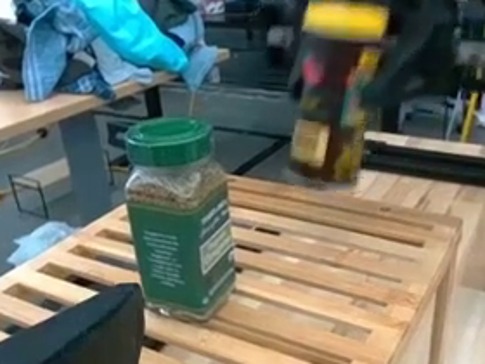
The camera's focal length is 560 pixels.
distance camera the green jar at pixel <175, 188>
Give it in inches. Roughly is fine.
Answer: 11 in
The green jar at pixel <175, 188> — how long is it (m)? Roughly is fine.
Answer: 0.11 m
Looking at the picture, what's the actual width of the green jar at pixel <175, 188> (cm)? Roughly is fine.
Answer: 5 cm
